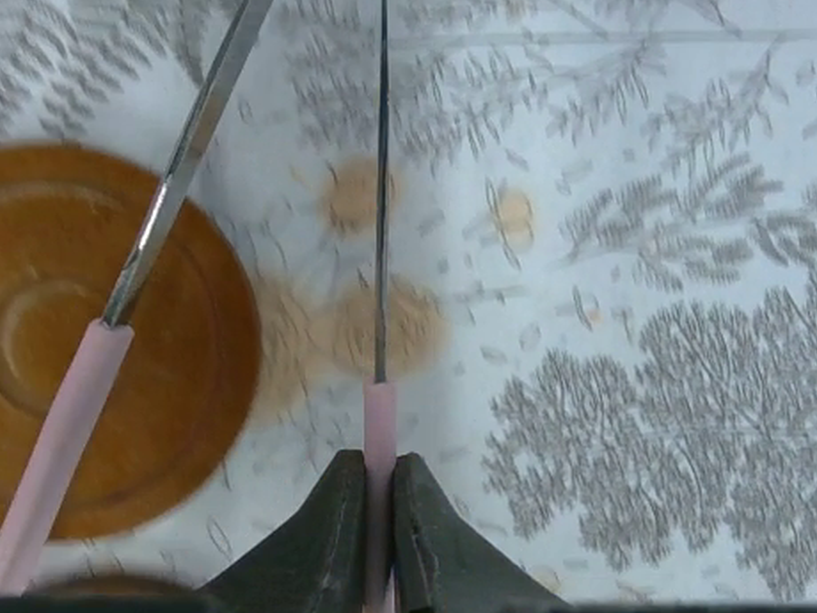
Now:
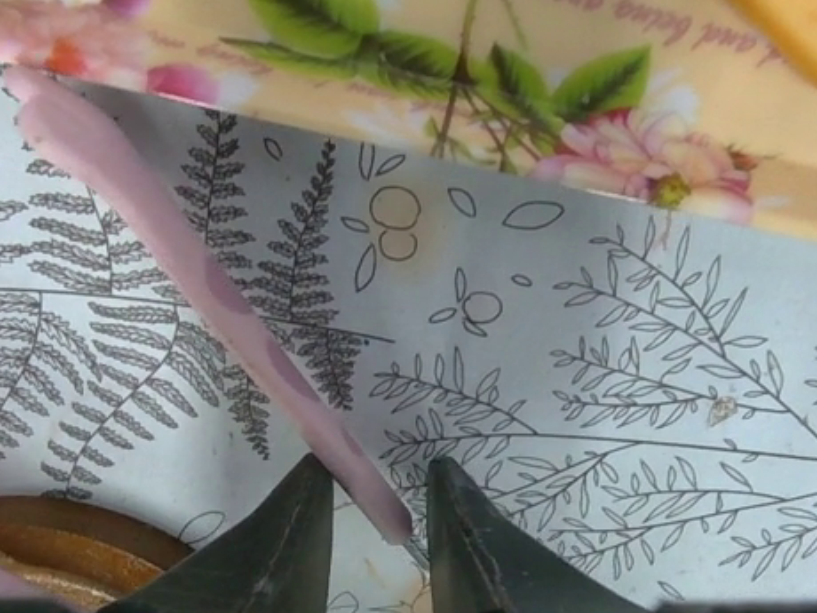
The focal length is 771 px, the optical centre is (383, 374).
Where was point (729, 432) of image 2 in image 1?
[523, 25]
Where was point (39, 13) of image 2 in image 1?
out of view
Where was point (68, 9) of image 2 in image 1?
out of view
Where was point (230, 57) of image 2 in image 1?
out of view
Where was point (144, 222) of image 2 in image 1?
out of view
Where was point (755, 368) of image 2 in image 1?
out of view
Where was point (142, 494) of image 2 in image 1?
[117, 134]
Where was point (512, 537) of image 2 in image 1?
on the gripper
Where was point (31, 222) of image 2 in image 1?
out of view
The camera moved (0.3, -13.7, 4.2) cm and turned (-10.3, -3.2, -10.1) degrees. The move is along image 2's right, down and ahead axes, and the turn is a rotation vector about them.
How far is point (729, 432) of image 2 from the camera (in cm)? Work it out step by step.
In image 1: (523, 25)
Lens distortion: small
Without the rotation = (523, 25) rotated by (10.3, 3.2, 10.1) degrees = (665, -126)
Parallax in y = -126 - 432 = -558 px
Pixels from centre = -126 - 374 = -500 px
Depth = (focal length · move down - pixels from centre · move ahead) / parallax = (771 · (-13.7) - (-500) · 4.2) / (-558) = (-10562.7 - (-2100)) / (-558) = -8462.7 / (-558) = 15.2 cm
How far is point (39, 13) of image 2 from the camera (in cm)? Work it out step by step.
In image 1: out of view, so can't triangulate
Estimated depth ≈ 11.7 cm
